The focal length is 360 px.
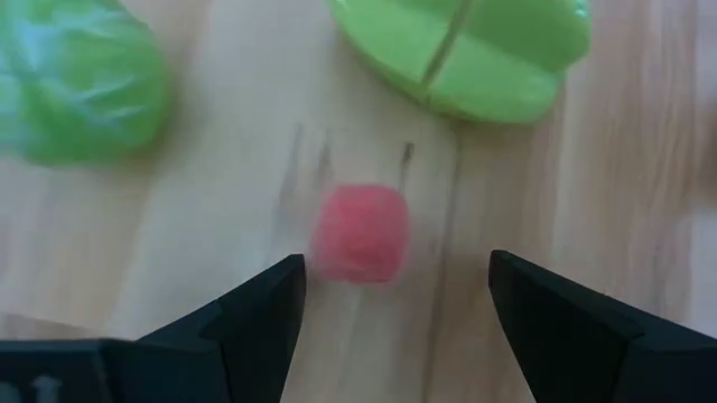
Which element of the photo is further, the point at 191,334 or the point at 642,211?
the point at 642,211

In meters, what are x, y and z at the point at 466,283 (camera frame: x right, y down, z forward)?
(0.032, 0.024, 0.111)

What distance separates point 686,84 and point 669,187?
0.038 meters

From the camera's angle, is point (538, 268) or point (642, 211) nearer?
point (538, 268)

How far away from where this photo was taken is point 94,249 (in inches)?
4.50

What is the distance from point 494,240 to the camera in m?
0.114

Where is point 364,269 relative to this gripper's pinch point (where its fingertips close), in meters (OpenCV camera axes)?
(-0.009, 0.001, 0.001)

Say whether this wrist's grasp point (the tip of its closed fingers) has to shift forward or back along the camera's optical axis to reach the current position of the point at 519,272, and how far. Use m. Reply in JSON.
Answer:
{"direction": "back", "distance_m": 0.021}

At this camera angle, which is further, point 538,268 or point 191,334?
point 538,268

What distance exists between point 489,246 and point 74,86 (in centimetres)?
12.0

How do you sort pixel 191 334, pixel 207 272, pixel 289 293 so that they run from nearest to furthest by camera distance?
pixel 191 334 < pixel 289 293 < pixel 207 272

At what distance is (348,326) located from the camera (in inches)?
4.30

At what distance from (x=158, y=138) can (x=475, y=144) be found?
10.6 cm

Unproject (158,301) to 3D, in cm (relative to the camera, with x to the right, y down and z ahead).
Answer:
(-6.3, 3.0, 11.1)

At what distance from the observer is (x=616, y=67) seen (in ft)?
0.409

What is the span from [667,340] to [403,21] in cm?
8.5

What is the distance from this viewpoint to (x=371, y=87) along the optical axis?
0.124m

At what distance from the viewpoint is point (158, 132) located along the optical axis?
122mm

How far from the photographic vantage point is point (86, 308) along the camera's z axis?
111 mm

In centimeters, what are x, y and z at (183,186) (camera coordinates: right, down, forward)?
(-5.9, -0.6, 11.8)

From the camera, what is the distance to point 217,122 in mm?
122

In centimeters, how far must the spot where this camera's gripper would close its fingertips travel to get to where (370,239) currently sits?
1.2

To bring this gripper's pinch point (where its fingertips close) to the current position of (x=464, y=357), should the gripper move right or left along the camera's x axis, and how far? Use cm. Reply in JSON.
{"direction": "right", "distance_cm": 2.0}

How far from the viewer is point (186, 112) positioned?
123 mm

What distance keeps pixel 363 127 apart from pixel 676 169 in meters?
0.103

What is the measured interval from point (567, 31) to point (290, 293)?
0.312 feet

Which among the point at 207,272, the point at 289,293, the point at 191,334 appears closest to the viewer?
the point at 191,334
